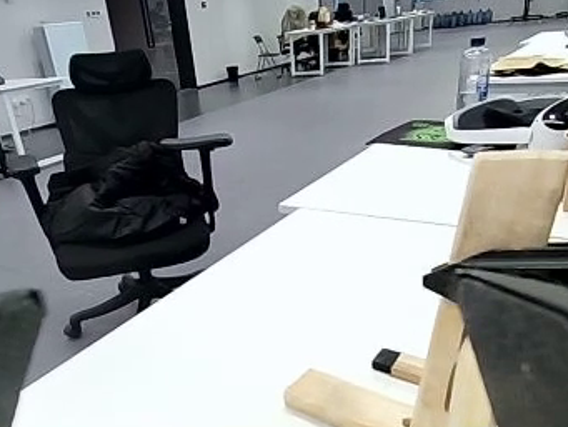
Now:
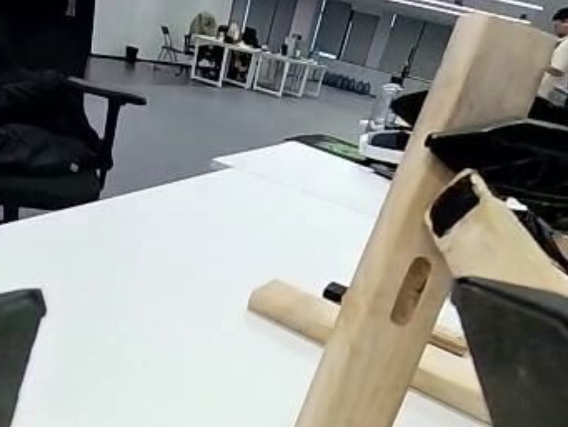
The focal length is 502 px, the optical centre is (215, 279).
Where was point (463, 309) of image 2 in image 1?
on the gripper
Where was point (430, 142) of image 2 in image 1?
moved
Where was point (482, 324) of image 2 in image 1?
on the gripper
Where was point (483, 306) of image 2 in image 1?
on the gripper
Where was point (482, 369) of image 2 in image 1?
on the gripper
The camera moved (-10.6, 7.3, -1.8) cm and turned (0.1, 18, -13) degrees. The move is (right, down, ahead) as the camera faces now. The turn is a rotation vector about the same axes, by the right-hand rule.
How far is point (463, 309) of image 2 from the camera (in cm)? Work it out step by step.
In image 1: it moves with the camera, so can't triangulate
Depth by eye: about 9.2 cm
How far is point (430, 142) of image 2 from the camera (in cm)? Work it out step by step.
In image 1: it moved, so can't triangulate
Depth by eye: about 20.4 cm
